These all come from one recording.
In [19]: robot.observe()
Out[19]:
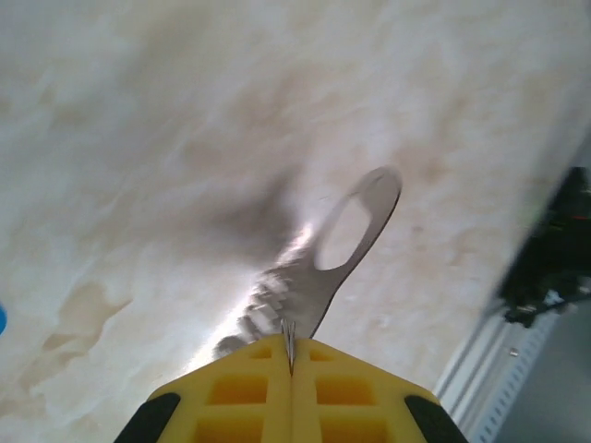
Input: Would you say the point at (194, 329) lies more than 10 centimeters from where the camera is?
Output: Yes.
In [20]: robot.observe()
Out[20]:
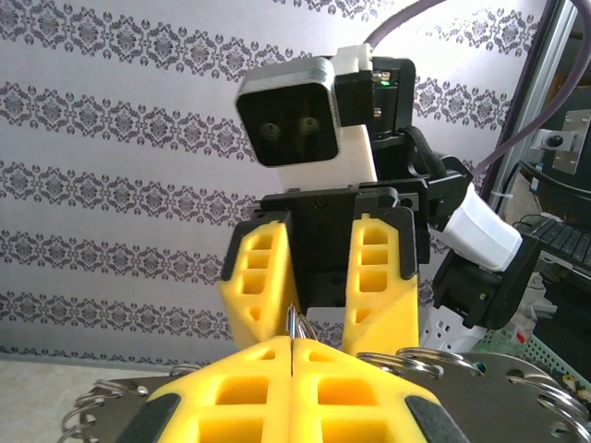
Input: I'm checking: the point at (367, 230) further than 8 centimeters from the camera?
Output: Yes.
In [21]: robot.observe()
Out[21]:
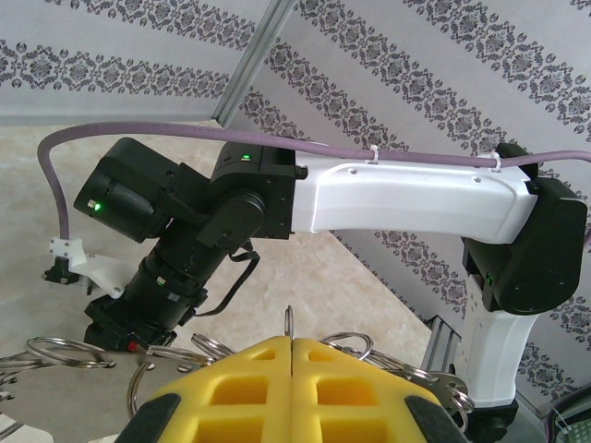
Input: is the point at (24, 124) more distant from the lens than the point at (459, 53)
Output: No.
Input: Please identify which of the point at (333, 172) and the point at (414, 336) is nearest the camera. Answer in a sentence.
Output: The point at (333, 172) is nearer.
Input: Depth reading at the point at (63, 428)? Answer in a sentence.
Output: I'd estimate 29.4 centimeters.
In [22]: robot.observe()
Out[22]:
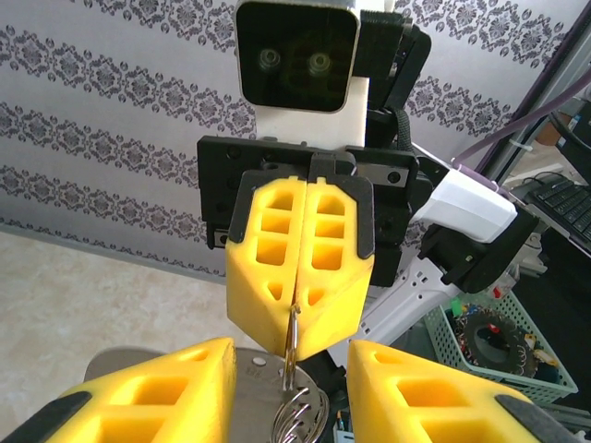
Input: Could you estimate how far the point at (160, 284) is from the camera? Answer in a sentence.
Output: The depth is 73.1 centimeters.
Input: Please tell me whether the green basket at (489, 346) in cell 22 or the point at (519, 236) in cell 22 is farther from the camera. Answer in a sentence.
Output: The green basket at (489, 346) in cell 22 is deeper.
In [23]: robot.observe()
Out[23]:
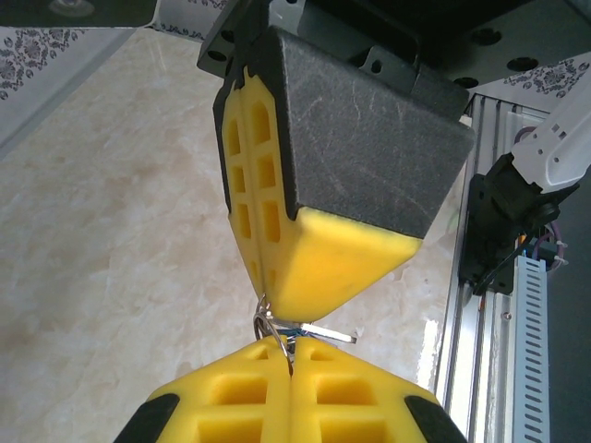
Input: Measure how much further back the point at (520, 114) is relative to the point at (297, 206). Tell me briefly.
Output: By about 61.0 centimeters.
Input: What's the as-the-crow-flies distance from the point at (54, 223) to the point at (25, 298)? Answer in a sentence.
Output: That's roughly 11.1 centimeters.
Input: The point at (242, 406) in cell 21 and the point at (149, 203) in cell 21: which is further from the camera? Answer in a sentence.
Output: The point at (149, 203) in cell 21 is further away.
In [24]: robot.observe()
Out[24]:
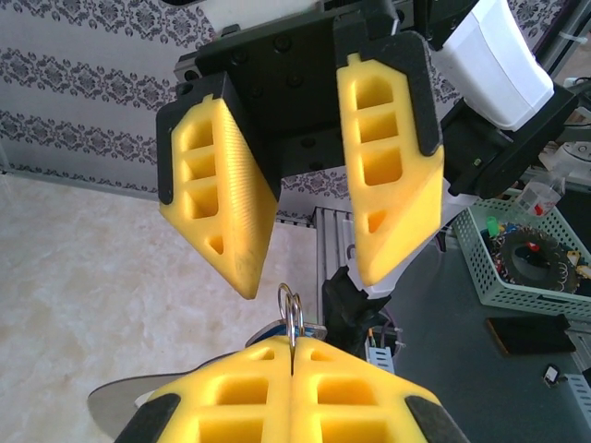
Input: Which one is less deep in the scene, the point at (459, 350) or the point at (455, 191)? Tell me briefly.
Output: Closer: the point at (455, 191)
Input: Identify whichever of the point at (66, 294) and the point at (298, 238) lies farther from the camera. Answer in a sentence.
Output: The farther one is the point at (298, 238).
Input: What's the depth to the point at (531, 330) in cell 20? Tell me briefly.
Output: 83.5 centimeters, roughly.
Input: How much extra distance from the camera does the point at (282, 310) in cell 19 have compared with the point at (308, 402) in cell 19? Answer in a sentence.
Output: It's 18.4 centimeters farther away.
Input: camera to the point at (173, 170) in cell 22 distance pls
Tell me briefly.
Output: Roughly 71.8 centimeters from the viewpoint.
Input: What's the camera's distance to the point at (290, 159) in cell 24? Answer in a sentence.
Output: That's 17.2 centimeters.
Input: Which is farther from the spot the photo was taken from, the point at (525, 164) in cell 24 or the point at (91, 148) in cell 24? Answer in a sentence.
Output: That's the point at (91, 148) in cell 24.
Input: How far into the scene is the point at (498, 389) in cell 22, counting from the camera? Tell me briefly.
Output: About 6.6 centimeters from the camera.
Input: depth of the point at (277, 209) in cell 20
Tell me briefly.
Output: About 19.4 centimeters.
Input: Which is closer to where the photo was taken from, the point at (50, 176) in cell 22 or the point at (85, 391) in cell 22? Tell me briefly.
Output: Going with the point at (85, 391) in cell 22.
